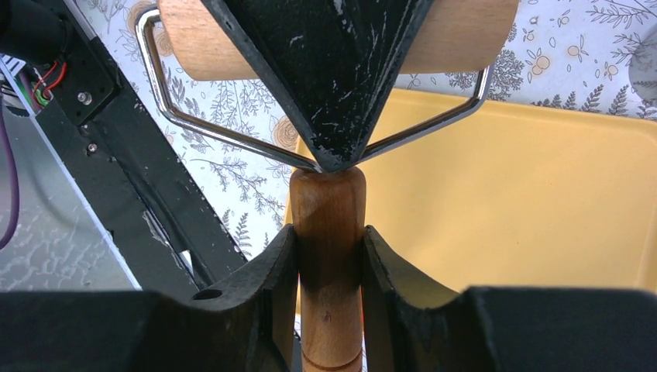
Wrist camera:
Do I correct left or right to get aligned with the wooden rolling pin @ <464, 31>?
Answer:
right
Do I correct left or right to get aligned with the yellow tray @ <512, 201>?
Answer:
right
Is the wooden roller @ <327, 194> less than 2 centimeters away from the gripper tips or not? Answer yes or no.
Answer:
No.
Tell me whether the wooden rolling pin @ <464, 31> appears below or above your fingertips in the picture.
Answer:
Above.
